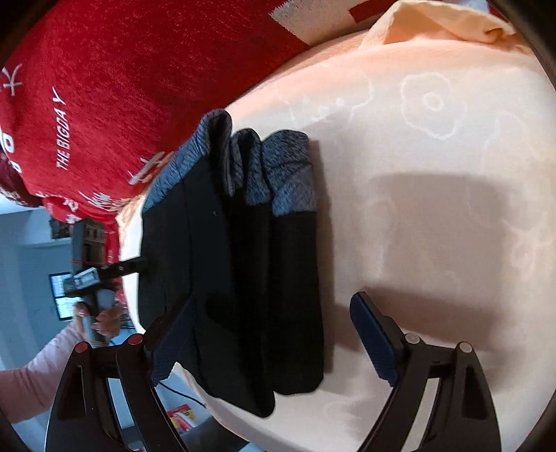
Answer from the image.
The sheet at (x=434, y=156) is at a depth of eight centimetres.
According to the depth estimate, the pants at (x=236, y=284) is eleven centimetres from the camera.
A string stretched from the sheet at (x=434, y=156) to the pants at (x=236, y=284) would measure thirteen centimetres.
